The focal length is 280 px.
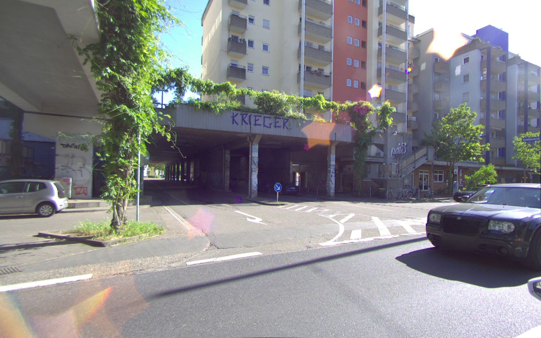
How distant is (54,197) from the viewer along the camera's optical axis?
37.0ft

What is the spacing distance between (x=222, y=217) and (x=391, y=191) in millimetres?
20899

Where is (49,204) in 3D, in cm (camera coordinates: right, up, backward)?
(-902, -132, -1120)

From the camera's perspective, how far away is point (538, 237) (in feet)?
16.1

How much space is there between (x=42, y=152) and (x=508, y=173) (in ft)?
206

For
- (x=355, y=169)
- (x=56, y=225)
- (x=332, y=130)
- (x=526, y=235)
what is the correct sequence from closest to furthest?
(x=526, y=235) → (x=56, y=225) → (x=332, y=130) → (x=355, y=169)

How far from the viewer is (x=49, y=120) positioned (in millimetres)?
14567

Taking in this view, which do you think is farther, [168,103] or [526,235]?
[168,103]

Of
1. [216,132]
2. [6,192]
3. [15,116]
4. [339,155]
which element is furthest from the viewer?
[339,155]

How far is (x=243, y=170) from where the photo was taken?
45413 millimetres

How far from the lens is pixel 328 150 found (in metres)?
25.5

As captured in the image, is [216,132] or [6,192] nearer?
[6,192]

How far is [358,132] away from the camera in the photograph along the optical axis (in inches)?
1029

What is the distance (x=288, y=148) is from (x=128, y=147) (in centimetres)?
2561

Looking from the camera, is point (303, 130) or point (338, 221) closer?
point (338, 221)

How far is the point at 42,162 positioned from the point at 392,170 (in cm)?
2897

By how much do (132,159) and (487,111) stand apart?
170 ft

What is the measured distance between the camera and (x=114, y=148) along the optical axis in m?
7.29

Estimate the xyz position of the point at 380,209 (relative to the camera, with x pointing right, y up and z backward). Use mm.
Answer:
(5515, -1907, -14120)

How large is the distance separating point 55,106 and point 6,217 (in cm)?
680

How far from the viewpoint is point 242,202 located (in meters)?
18.1

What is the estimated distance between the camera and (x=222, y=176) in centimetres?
2883

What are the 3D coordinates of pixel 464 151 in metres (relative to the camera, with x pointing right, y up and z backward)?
(19.80, 1.96, -28.66)
